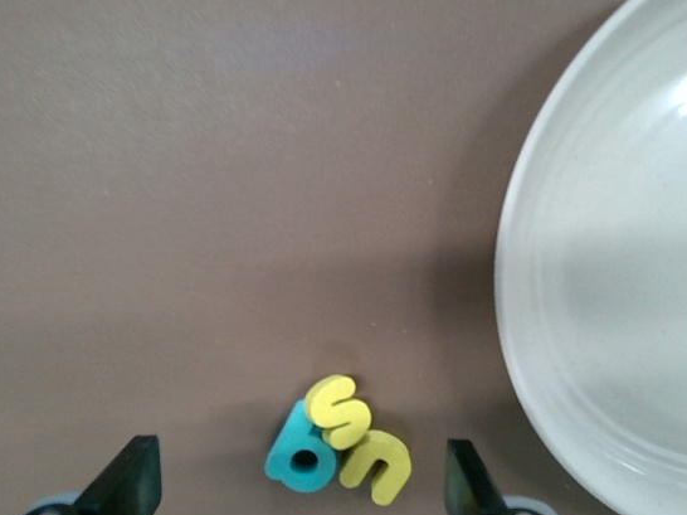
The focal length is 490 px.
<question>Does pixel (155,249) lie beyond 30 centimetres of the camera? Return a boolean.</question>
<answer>False</answer>
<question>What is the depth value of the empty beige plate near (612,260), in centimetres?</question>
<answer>16.6 centimetres.</answer>
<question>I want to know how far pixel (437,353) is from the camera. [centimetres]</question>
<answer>17.7 centimetres.</answer>
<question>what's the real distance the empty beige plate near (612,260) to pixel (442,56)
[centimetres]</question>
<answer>8.9 centimetres.</answer>
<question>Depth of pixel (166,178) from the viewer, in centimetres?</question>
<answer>17.3 centimetres.</answer>
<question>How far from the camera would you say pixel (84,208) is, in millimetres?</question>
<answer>176 millimetres.</answer>
